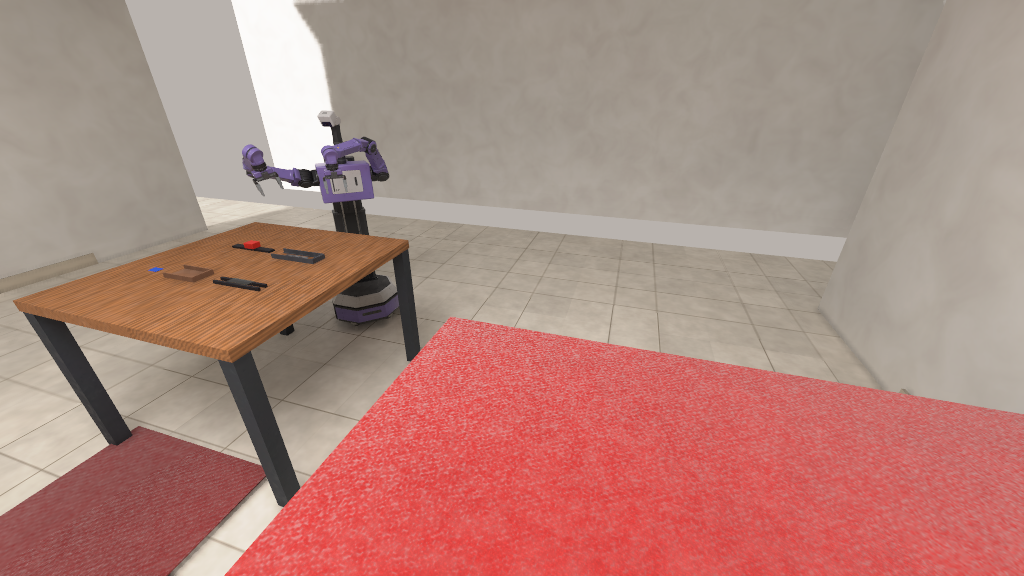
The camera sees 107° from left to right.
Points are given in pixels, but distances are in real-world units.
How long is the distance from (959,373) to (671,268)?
230.7 cm

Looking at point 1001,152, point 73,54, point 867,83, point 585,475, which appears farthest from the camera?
point 867,83

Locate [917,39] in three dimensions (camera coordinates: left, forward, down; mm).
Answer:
(-4263, 4037, -2613)

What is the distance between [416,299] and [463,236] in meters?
1.717

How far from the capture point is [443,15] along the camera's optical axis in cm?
525.1

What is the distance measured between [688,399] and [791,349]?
2.286 metres

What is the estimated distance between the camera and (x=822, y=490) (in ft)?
2.701

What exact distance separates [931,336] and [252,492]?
3548 millimetres

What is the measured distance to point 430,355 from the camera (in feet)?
4.066

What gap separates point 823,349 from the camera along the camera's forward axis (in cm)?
277.0

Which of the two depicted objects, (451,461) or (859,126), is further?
(859,126)

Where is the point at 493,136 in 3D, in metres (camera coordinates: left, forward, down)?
(0.277, 5.753, -2.270)

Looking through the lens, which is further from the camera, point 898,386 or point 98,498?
point 898,386

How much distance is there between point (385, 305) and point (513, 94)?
3893mm

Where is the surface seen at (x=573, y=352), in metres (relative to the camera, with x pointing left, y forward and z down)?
(-0.202, 1.259, 0.212)

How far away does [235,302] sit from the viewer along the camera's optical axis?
5.199ft

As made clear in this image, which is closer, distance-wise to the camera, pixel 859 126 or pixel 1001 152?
pixel 1001 152

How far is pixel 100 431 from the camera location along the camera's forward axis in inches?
80.82

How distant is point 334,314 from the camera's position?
10.364 feet

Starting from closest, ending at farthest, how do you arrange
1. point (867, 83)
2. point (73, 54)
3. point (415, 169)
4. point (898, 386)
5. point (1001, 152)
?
point (1001, 152) < point (898, 386) < point (73, 54) < point (867, 83) < point (415, 169)

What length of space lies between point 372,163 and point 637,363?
222.2 cm

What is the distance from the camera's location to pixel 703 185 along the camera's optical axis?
5212 mm

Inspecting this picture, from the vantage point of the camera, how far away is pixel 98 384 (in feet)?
6.019
